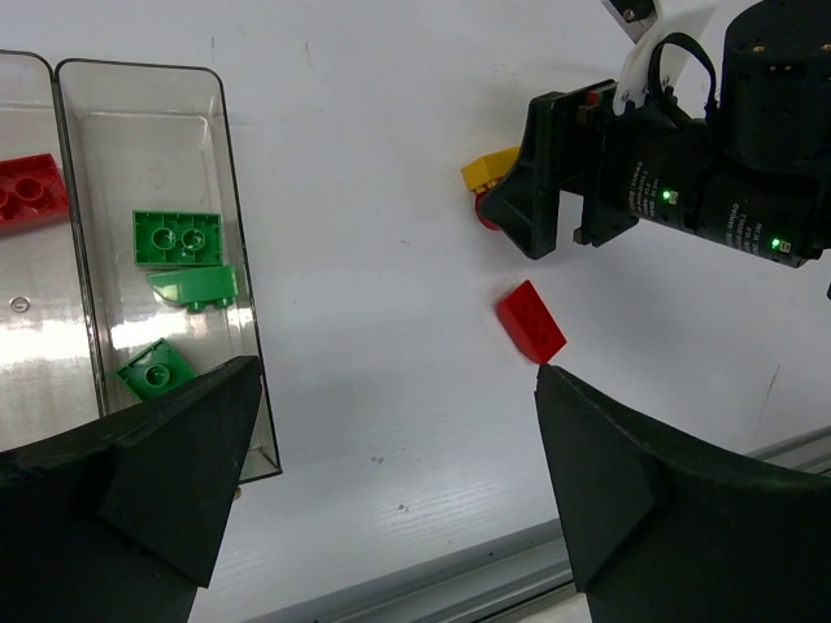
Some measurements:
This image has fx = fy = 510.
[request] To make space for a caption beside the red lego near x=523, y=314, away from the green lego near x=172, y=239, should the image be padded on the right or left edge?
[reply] Right
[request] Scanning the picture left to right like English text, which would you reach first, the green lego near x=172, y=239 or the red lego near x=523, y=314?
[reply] The green lego
